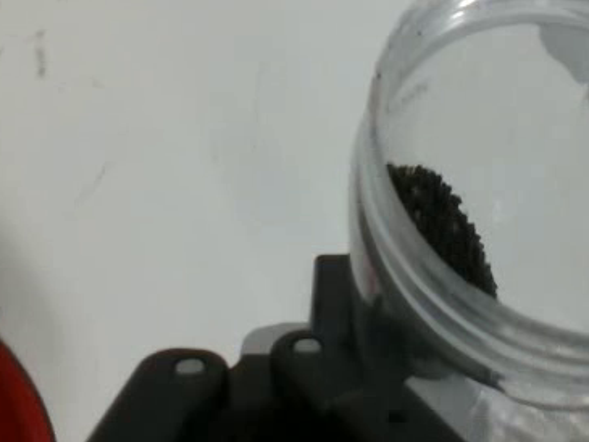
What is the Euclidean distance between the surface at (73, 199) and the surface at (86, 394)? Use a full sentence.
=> Measured point to point, the surface at (73, 199) and the surface at (86, 394) are 0.092 m apart.
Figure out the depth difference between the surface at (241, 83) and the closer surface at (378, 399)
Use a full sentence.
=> The difference in camera distance, the surface at (241, 83) minus the surface at (378, 399), is 0.442 m.
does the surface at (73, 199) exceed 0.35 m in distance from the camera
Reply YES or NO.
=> YES
